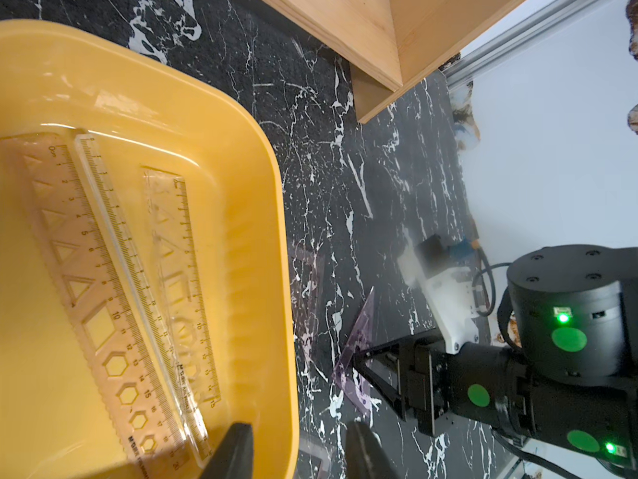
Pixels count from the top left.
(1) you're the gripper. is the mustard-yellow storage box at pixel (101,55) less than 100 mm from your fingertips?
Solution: No.
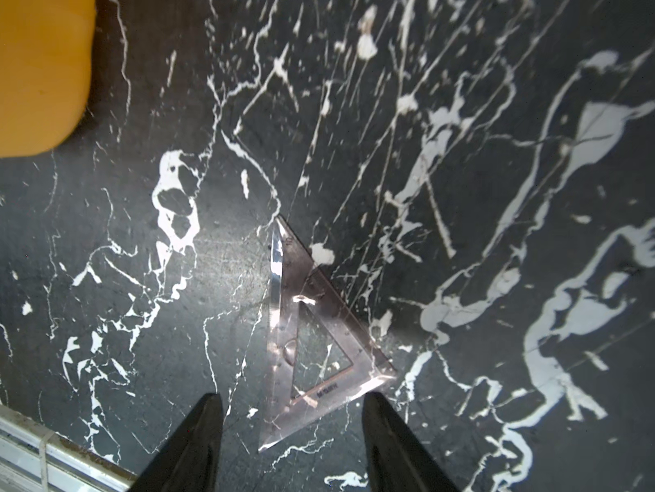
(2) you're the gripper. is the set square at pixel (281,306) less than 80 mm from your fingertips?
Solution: Yes.
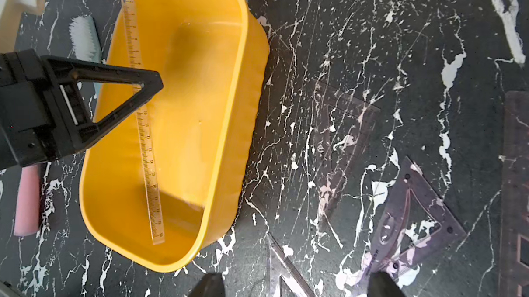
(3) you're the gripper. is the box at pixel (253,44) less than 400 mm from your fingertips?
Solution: Yes.
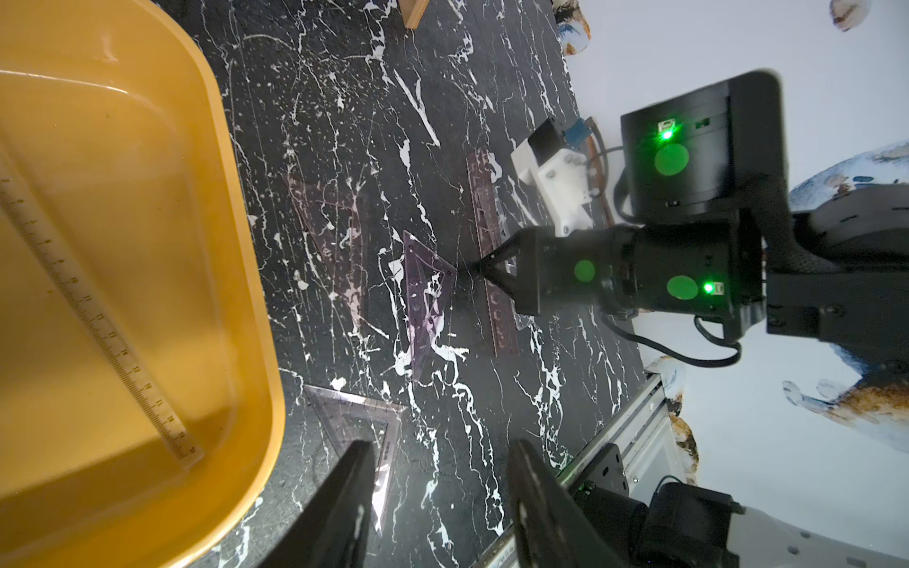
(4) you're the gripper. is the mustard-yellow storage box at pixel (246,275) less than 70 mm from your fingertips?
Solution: No.
